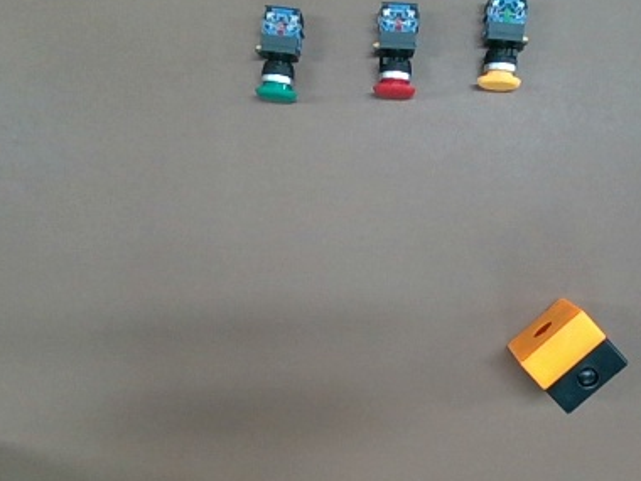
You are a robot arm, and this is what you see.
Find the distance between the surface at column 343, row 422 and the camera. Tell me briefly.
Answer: Somewhere near 25.8in.
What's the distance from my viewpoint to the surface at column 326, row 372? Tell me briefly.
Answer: 25.8in, roughly.
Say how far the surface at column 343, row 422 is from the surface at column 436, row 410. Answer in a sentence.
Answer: It's about 3.8in.
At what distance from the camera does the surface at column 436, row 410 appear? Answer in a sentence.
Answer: It's about 25.3in away.
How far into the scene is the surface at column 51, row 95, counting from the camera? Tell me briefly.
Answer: Looks like 26.2in.
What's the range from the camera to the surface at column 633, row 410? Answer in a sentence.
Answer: It's about 24.4in away.
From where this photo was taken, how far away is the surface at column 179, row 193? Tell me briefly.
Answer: Maybe 25.9in.
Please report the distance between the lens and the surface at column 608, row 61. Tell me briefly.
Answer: Maybe 23.7in.
